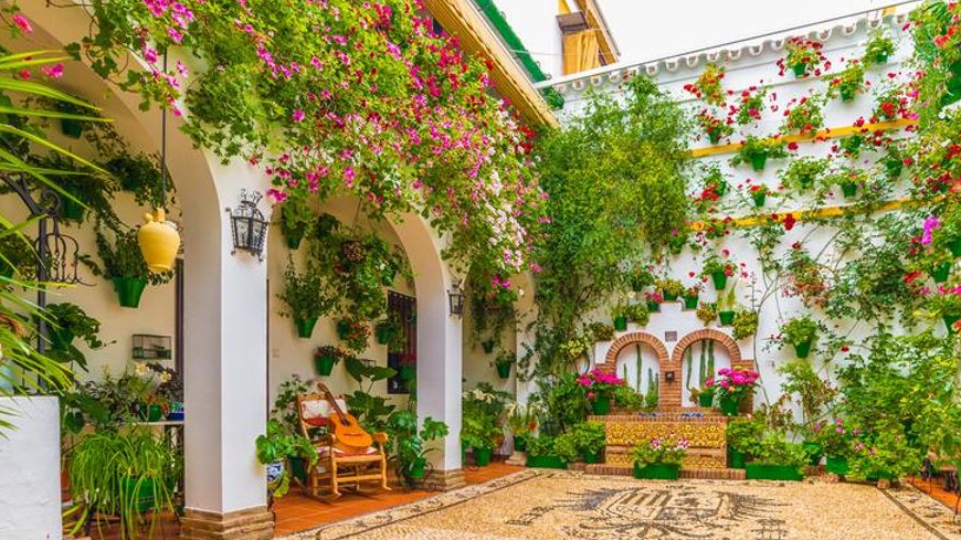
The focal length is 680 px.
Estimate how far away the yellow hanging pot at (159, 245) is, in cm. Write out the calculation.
Edge pixels: (159, 207), (159, 273)
True size ≈ 34.1 cm
Size in the image = 273 − 207 = 66 px
Distance = focal length × true size ÷ size in the image = 680 × 34.1 ÷ 66 = 351.3 cm
